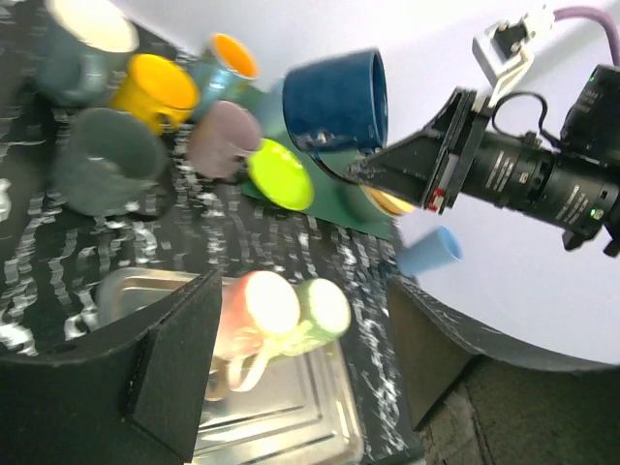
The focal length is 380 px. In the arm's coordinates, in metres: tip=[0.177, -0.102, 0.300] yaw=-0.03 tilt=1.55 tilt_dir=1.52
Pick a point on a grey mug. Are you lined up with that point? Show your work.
Grey mug: at (87, 41)
Going straight down, the gripper lands at: (69, 416)
Error right in the picture ≈ -0.135 m, after correcting for the viewing angle (in raw pixels, the point is right of the landing spot)
Error up in the picture ≈ 0.307 m
Picture right, in the arm's axes = (cos(yaw), sin(yaw)) = (cos(-0.03), sin(-0.03)) = (1.000, -0.030)
Picture up, in the arm's axes = (-sin(yaw), cos(yaw)) = (0.030, 1.000)
Move = error right · picture right + error up · picture up = -0.135 · (1.000, -0.030) + 0.307 · (0.030, 1.000) = (-0.126, 0.311) m
Target = tip + move = (0.177, -0.102) + (-0.126, 0.311) = (0.051, 0.209) m
Length of the move = √((-0.126)² + 0.311²) = 0.336 m
Lined up (within 0.02 m)? 0.336 ≥ 0.02, so no
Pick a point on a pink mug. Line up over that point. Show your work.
Pink mug: at (262, 310)
Going straight down, the gripper lands at: (69, 416)
Error right in the picture ≈ 0.124 m
Error up in the picture ≈ 0.112 m
Picture right, in the arm's axes = (cos(yaw), sin(yaw)) = (cos(-0.03), sin(-0.03)) = (1.000, -0.030)
Picture up, in the arm's axes = (-sin(yaw), cos(yaw)) = (0.030, 1.000)
Move = error right · picture right + error up · picture up = 0.124 · (1.000, -0.030) + 0.112 · (0.030, 1.000) = (0.127, 0.108) m
Target = tip + move = (0.177, -0.102) + (0.127, 0.108) = (0.304, 0.006) m
Length of the move = √(0.127² + 0.108²) = 0.167 m
Already lined up (within 0.02 m)? 0.167 ≥ 0.02, so no
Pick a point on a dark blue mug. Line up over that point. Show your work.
Dark blue mug: at (334, 97)
Going straight down, the gripper lands at: (69, 416)
Error right in the picture ≈ 0.044 m
Error up in the picture ≈ 0.207 m
Picture right, in the arm's axes = (cos(yaw), sin(yaw)) = (cos(-0.03), sin(-0.03)) = (1.000, -0.030)
Picture up, in the arm's axes = (-sin(yaw), cos(yaw)) = (0.030, 1.000)
Move = error right · picture right + error up · picture up = 0.044 · (1.000, -0.030) + 0.207 · (0.030, 1.000) = (0.050, 0.206) m
Target = tip + move = (0.177, -0.102) + (0.050, 0.206) = (0.227, 0.104) m
Length of the move = √(0.050² + 0.206²) = 0.212 m
Already lined up (within 0.02 m)? 0.212 ≥ 0.02, so no
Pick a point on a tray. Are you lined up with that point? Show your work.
Tray: at (297, 417)
Going straight down, the gripper lands at: (69, 416)
Error right in the picture ≈ 0.260 m
Error up in the picture ≈ 0.044 m
Picture right, in the arm's axes = (cos(yaw), sin(yaw)) = (cos(-0.03), sin(-0.03)) = (1.000, -0.030)
Picture up, in the arm's axes = (-sin(yaw), cos(yaw)) = (0.030, 1.000)
Move = error right · picture right + error up · picture up = 0.260 · (1.000, -0.030) + 0.044 · (0.030, 1.000) = (0.261, 0.036) m
Target = tip + move = (0.177, -0.102) + (0.261, 0.036) = (0.438, -0.066) m
Length of the move = √(0.261² + 0.036²) = 0.263 m
Lined up (within 0.02 m)? 0.263 ≥ 0.02, so no
